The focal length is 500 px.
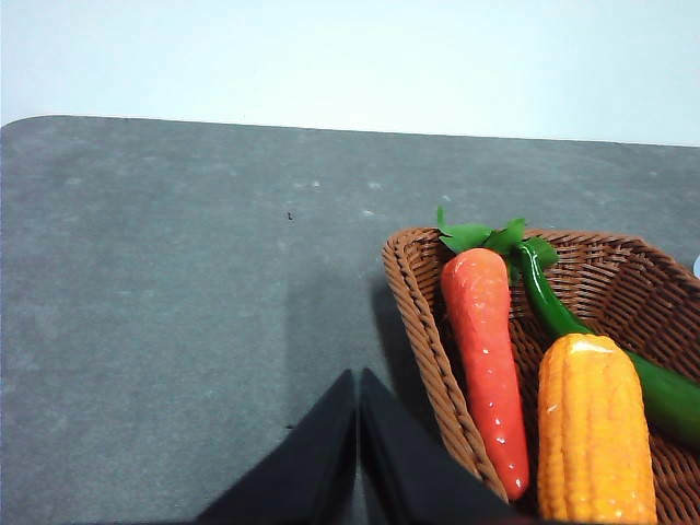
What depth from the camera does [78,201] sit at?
0.47 meters

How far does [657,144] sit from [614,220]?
385 millimetres

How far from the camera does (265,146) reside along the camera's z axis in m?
0.65

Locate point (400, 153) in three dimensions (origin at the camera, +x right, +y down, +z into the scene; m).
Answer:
(0.050, -0.147, 0.674)

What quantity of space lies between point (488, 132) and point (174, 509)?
2.297 feet

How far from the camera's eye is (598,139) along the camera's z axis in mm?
815

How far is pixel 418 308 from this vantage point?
25.9cm

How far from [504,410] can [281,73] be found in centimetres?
59.1

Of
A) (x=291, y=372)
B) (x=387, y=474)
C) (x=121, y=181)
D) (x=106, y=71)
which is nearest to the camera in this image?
(x=387, y=474)

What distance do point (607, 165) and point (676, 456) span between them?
21.26 inches

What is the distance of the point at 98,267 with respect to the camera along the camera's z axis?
37.8 centimetres

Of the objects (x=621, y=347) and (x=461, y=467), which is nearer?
(x=461, y=467)

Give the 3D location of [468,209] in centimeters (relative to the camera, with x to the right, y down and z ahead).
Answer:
(11.3, -5.7, 53.6)

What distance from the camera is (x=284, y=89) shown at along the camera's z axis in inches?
27.73

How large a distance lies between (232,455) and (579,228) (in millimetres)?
417

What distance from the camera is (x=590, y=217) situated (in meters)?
0.55

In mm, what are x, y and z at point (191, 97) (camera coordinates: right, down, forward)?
(-239, -228, 694)

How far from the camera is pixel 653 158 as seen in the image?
0.76 metres

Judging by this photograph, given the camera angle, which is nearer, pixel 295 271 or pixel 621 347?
pixel 621 347

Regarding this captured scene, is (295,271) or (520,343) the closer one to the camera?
(520,343)

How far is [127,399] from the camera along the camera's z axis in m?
0.27

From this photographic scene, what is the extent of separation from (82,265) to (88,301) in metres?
0.05

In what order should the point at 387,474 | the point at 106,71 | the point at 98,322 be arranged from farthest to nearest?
the point at 106,71 → the point at 98,322 → the point at 387,474
